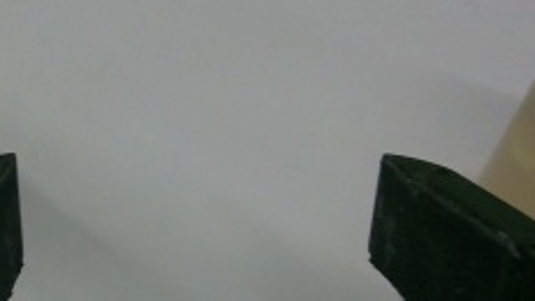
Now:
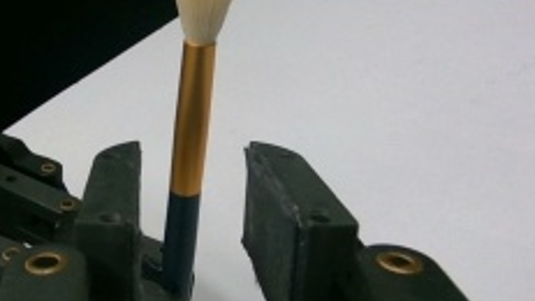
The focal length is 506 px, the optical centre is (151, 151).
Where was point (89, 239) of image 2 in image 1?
on the gripper
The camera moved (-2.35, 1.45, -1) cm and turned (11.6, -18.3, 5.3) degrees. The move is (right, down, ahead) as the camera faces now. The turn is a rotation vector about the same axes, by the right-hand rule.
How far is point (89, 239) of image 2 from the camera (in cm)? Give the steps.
Match in image 1: it moves with the camera, so can't triangulate
Depth ≈ 6.4 cm
